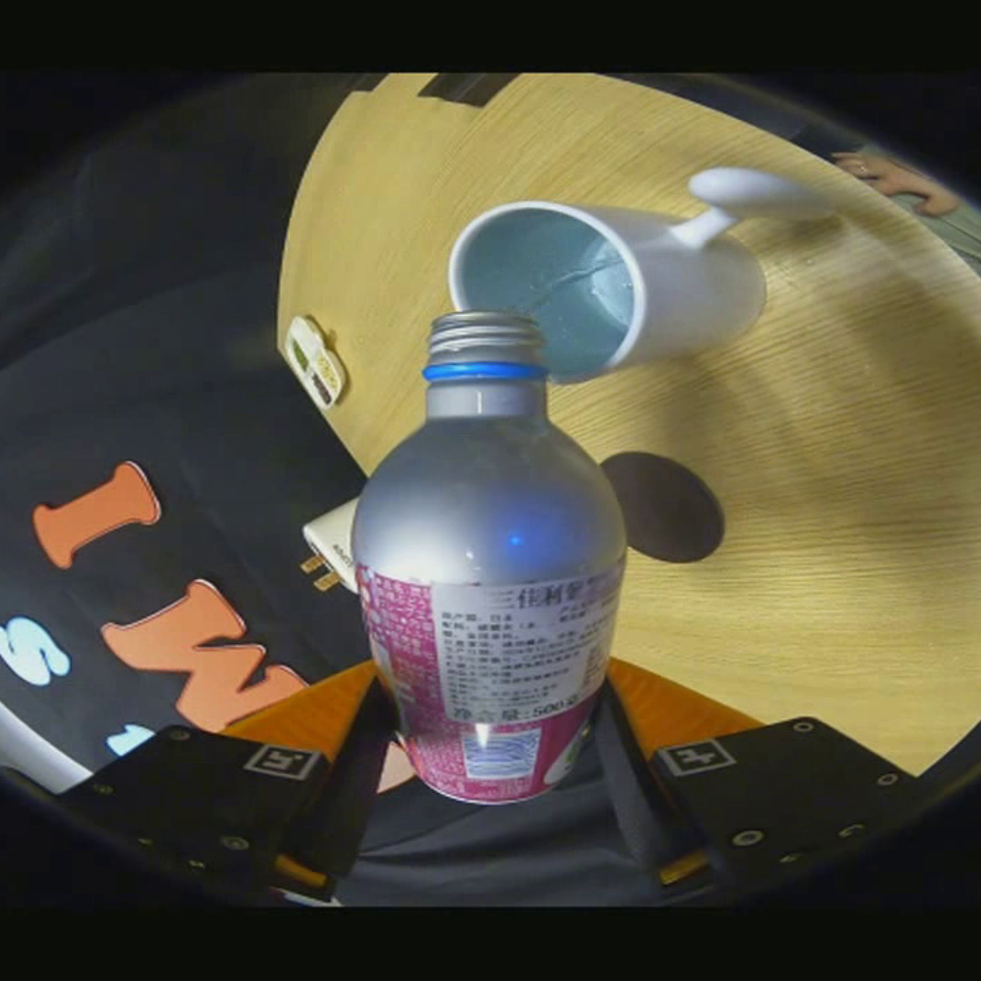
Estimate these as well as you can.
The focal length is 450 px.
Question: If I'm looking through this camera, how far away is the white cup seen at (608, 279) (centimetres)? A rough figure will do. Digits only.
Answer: 15

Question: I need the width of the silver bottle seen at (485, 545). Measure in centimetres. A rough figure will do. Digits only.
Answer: 6

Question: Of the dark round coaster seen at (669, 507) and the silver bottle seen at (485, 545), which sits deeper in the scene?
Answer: dark round coaster

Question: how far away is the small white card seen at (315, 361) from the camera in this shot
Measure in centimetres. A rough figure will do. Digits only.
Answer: 46

